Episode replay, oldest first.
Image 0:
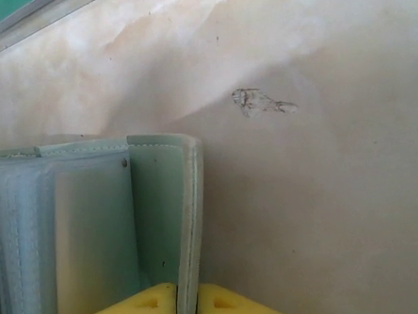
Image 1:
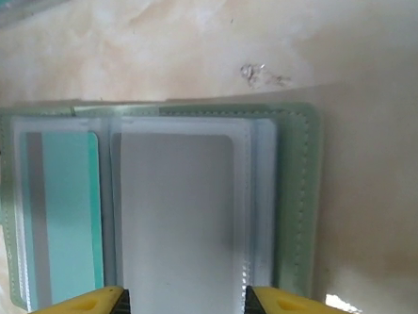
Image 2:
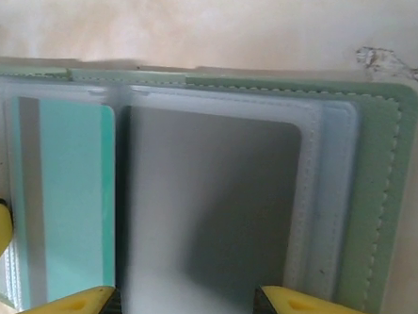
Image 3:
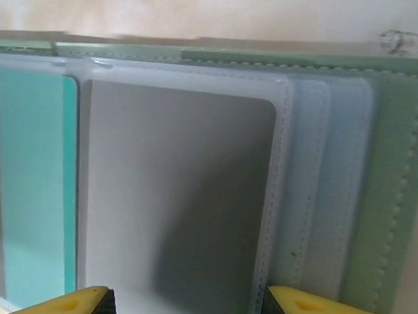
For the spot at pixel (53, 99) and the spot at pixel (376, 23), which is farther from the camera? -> The spot at pixel (53, 99)
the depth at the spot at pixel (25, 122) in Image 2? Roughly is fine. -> 13 cm
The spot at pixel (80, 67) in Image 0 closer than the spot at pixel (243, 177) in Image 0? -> No
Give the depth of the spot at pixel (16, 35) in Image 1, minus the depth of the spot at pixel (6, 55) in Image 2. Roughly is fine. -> 3 cm
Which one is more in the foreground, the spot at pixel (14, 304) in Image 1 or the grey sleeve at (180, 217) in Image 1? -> The grey sleeve at (180, 217) in Image 1
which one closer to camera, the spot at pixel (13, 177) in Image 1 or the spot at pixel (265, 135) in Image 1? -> The spot at pixel (265, 135) in Image 1
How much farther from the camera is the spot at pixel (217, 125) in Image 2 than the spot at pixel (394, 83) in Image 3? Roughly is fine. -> 2 cm
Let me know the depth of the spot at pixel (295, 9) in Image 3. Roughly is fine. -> 9 cm
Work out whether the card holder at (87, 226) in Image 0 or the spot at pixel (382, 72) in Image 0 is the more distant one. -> The card holder at (87, 226) in Image 0
